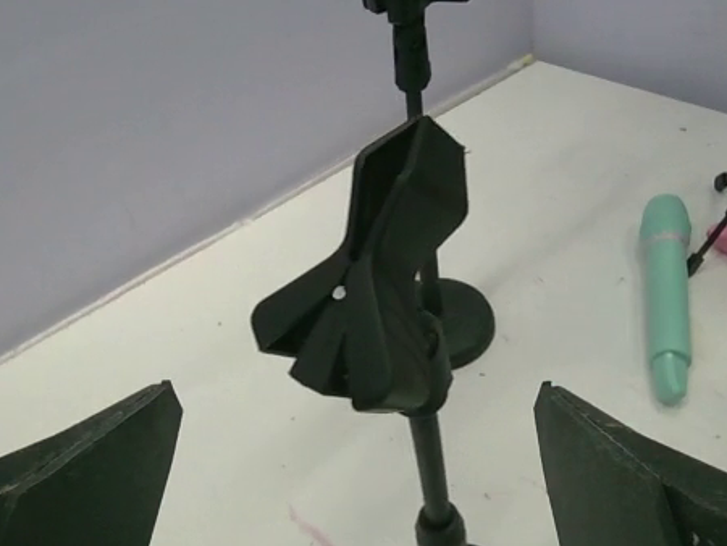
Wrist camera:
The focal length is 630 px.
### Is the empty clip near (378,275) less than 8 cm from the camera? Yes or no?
no

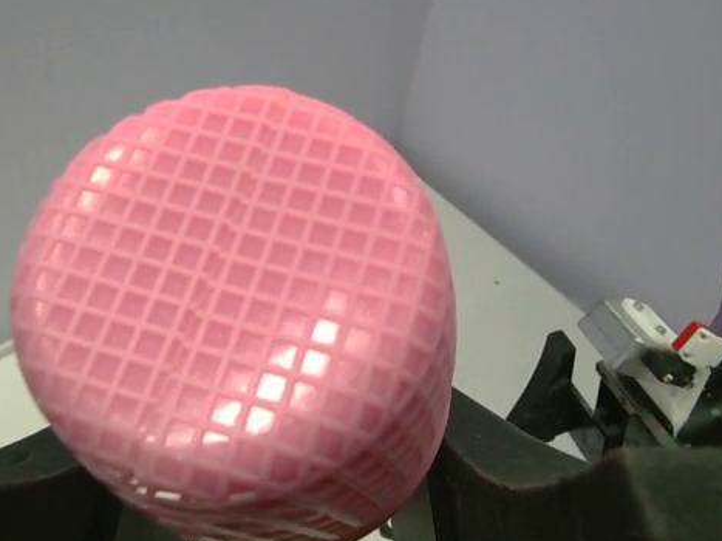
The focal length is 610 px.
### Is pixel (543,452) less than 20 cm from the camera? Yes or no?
yes

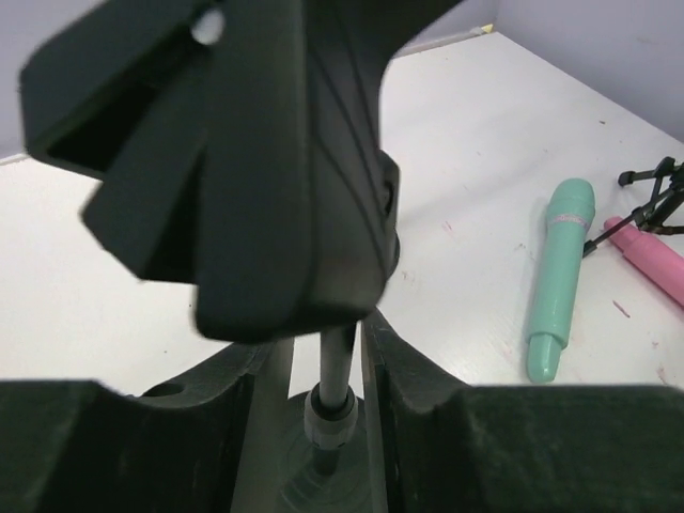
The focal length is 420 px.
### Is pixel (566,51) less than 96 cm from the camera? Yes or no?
yes

